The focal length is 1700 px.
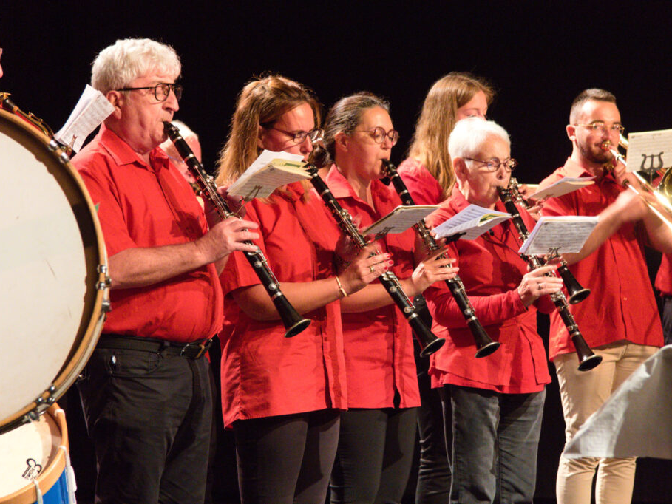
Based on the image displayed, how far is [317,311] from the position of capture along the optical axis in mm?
5411

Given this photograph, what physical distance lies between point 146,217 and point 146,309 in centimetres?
34

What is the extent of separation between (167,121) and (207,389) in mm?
815

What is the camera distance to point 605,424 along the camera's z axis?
2.61m

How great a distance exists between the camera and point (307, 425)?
17.0ft

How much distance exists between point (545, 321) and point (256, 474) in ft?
17.3

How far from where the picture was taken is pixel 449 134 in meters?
7.49

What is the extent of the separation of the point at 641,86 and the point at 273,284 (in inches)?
230

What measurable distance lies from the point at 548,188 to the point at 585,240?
0.30 meters

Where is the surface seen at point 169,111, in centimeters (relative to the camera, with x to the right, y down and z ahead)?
(-49, -42, 505)

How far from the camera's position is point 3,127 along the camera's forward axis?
11.2 feet

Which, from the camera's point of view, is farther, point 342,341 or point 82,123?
point 342,341

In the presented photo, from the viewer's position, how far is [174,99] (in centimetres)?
505

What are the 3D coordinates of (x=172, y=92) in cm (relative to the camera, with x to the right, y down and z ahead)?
(-48, -47, 504)

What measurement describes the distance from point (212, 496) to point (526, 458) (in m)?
4.30

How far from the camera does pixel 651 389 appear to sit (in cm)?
271

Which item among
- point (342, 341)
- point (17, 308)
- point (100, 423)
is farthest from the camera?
point (342, 341)

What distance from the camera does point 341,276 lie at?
5399mm

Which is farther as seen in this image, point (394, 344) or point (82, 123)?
point (394, 344)

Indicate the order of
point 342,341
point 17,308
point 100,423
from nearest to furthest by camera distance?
point 17,308, point 100,423, point 342,341

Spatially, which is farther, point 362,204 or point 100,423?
point 362,204

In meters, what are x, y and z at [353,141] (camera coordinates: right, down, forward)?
(0.07, -0.42, 6.52)

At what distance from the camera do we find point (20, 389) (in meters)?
3.39
